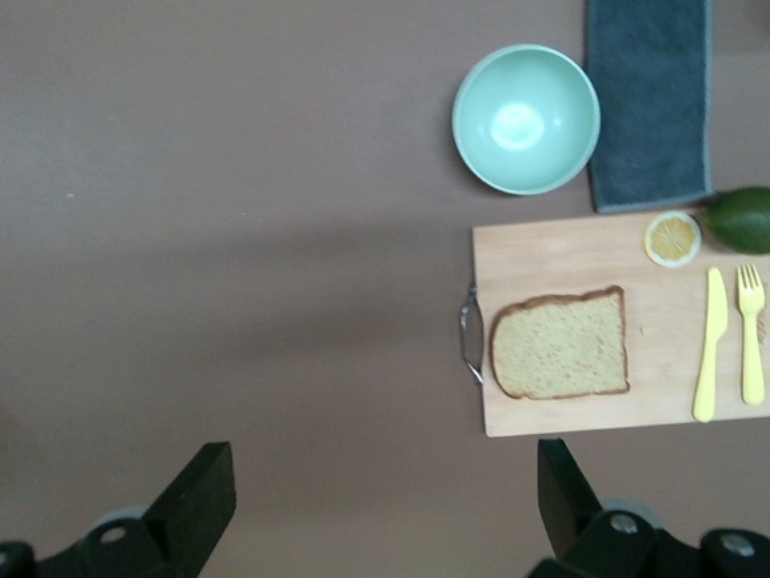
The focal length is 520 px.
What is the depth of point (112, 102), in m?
0.523
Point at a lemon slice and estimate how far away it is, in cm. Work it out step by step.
Location: (674, 236)
Edges: (645, 239), (701, 239)
Apparent size = 701 - 645 = 56 px
True size ~ 5.8 cm
Distance from the camera = focal length * true size / apparent size = 520 * 5.8 / 56 = 53.9 cm
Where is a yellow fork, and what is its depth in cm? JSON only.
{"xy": [751, 291], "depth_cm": 53.6}
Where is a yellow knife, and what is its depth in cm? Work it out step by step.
Location: (715, 318)
Edges: (703, 422), (720, 271)
Apparent size = sqrt((720 - 703)**2 + (422 - 271)**2) = 152 px
True size ~ 17.0 cm
Distance from the camera = focal length * true size / apparent size = 520 * 17.0 / 152 = 58.2 cm
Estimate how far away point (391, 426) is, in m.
0.585
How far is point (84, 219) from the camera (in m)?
0.545
